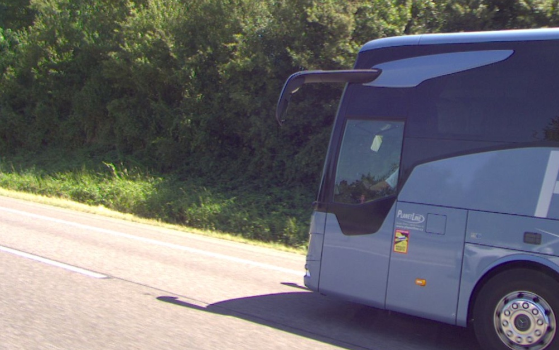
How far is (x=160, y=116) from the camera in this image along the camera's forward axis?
90.0 ft

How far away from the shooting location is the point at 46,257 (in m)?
9.15

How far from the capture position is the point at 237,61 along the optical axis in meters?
21.8

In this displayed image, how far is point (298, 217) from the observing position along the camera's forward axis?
18341mm

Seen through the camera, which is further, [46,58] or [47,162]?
[46,58]

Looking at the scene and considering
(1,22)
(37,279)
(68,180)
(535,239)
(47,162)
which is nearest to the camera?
(535,239)

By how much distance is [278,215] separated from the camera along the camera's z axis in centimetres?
1844

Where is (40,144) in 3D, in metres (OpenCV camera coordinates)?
(-12.89, -1.52, 31.30)

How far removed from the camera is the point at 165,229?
16852mm

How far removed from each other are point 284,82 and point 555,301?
17637 mm

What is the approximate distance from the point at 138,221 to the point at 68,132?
14832 millimetres

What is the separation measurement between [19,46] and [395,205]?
35651 mm

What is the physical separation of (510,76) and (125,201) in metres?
18.5

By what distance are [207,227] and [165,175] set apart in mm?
6407

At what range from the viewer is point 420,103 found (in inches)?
241

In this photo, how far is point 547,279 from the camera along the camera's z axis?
510cm

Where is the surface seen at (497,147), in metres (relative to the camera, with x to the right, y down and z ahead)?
(2.27, -0.27, 5.55)

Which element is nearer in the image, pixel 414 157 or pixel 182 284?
pixel 414 157

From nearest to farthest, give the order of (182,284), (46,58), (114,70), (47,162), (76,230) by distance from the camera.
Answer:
1. (182,284)
2. (76,230)
3. (114,70)
4. (47,162)
5. (46,58)

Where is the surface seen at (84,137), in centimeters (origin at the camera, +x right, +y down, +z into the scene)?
(-1042, -192, 3087)

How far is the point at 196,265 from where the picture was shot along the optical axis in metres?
10.1

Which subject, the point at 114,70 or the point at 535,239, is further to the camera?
the point at 114,70

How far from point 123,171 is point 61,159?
5.90 meters
